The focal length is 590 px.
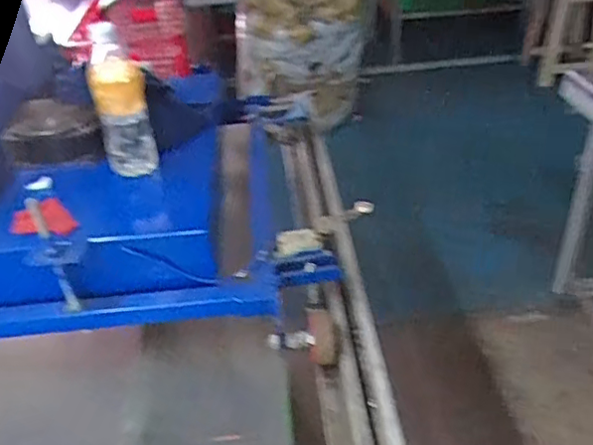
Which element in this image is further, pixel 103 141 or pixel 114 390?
pixel 103 141

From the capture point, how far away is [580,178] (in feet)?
6.287

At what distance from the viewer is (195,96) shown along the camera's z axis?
1.041 m

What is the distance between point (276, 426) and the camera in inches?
27.64

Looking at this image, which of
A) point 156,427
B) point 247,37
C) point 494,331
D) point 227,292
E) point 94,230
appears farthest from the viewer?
point 247,37

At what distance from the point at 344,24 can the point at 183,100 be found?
1294mm

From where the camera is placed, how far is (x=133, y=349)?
0.756 meters

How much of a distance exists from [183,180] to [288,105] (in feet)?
1.066

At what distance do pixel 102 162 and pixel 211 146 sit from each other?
0.228 metres

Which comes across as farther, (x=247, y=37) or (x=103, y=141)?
(x=247, y=37)

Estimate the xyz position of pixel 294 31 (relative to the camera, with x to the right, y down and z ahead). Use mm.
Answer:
(-7, -696, 2160)

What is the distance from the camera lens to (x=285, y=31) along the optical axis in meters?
2.179

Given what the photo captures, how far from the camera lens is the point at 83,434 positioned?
2.300 ft

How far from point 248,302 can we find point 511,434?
1088 millimetres

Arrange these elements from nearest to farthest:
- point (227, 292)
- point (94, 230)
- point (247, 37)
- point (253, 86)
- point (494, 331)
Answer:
point (227, 292) < point (94, 230) < point (494, 331) < point (247, 37) < point (253, 86)

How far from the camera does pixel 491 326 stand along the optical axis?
1676 mm

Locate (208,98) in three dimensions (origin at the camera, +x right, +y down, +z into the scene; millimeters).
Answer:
(-153, -215, 1030)

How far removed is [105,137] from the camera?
31.94 inches

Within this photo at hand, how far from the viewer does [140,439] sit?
0.690 metres

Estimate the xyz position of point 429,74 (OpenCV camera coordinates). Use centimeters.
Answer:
(59.2, -65.6, 263.8)

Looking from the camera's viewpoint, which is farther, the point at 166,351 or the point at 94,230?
the point at 94,230

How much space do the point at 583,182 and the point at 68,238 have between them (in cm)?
172.5

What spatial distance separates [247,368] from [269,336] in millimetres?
49
